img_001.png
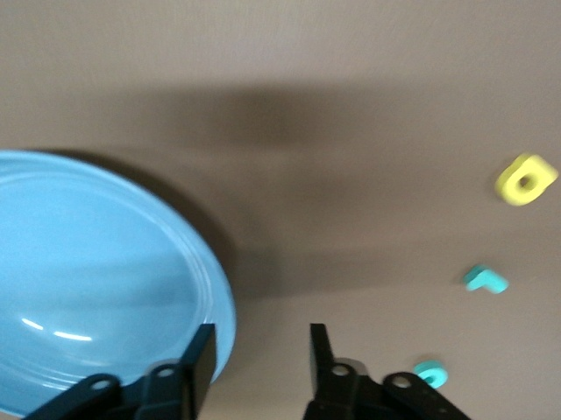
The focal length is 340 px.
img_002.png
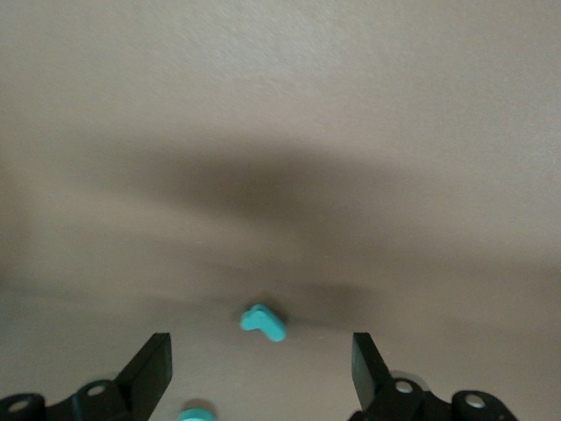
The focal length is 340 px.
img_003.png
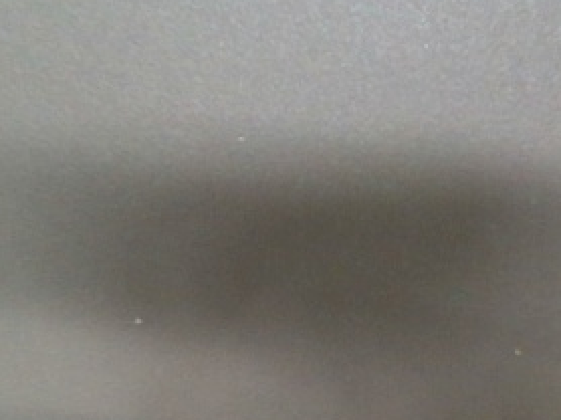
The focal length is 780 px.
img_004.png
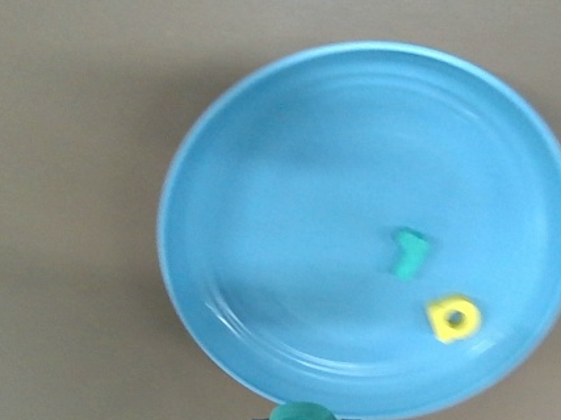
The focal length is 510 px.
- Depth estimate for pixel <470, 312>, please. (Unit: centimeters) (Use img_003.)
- 14.3 cm
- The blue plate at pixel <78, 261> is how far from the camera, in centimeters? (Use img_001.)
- 20.5 cm
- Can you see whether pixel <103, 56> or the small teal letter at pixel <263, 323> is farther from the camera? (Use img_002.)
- the small teal letter at pixel <263, 323>
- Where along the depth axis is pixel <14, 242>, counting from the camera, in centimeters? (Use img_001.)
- 19.7 cm
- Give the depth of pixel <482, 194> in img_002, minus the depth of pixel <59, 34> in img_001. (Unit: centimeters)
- 2.9 cm
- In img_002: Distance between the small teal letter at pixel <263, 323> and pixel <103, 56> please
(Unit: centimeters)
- 16.1 cm
